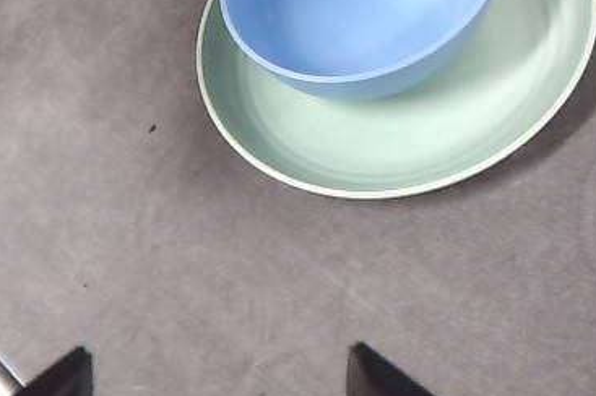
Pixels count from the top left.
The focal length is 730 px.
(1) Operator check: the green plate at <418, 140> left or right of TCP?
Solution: right
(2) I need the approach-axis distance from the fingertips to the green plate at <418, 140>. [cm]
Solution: 24.6 cm
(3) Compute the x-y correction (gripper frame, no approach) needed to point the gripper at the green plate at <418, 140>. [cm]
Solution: 10.0 cm to the right / 3.5 cm down
